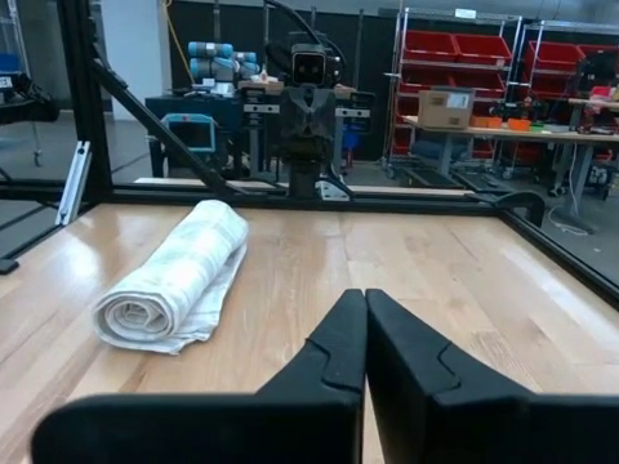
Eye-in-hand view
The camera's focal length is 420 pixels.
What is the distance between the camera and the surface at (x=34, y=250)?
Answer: Roughly 56 cm.
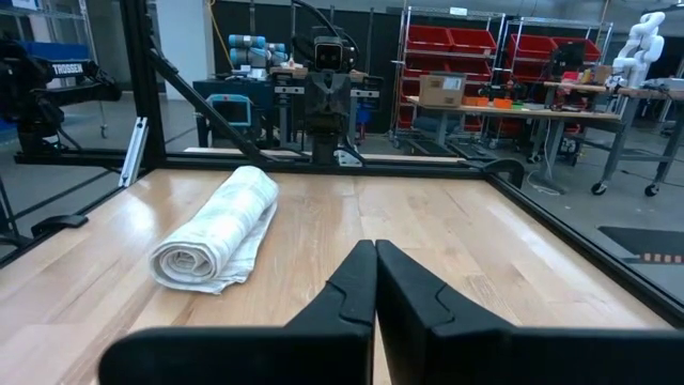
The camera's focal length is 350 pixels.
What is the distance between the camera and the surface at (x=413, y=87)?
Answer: Roughly 397 cm.
